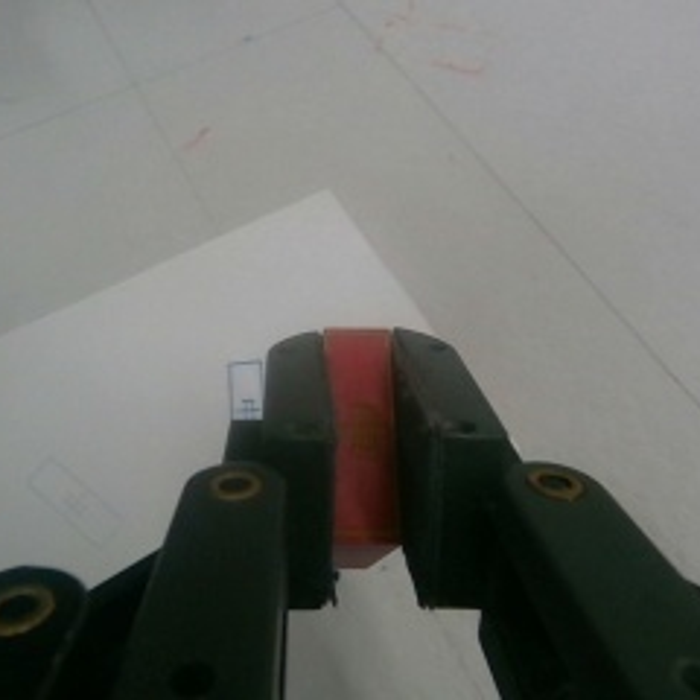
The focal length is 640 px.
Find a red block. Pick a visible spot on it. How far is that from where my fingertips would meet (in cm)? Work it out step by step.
Where the fingertips would meet: at (348, 397), depth ≈ 11.2 cm
Red block: at (357, 348), depth ≈ 11.0 cm
Forward = object depth - fingertip depth = 11.0 - 11.2 = -0.2 cm
Right of the fingertips ≈ 0.1 cm
Down from the fingertips ≈ -0.9 cm
Distance = √(forward² + right² + down²) = √((-0.2)² + 0.1² + (-0.9)²) = 0.9 cm
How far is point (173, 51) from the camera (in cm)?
25.2
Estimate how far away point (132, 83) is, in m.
0.246
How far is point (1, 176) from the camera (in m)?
0.227
